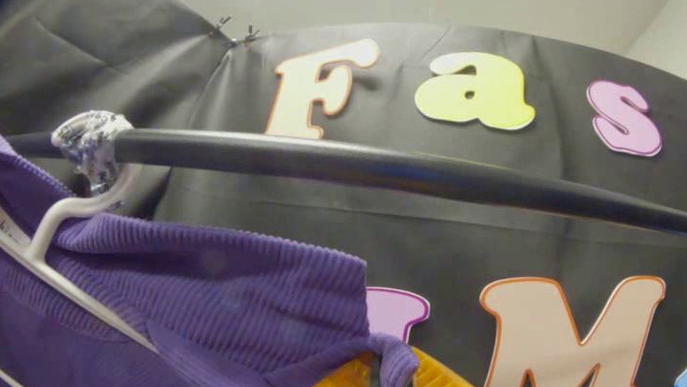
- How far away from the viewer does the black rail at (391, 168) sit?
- The depth at the black rail at (391, 168) is 12.1 centimeters.
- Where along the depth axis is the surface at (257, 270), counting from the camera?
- The z-distance from the camera to the surface at (257, 270) is 12.9 centimeters.
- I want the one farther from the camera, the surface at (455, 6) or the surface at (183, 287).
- Comparing the surface at (183, 287) and the surface at (455, 6), the more distant object is the surface at (455, 6).
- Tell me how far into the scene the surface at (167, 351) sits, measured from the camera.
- The range from the camera to the surface at (167, 351) is 11.7 centimeters.
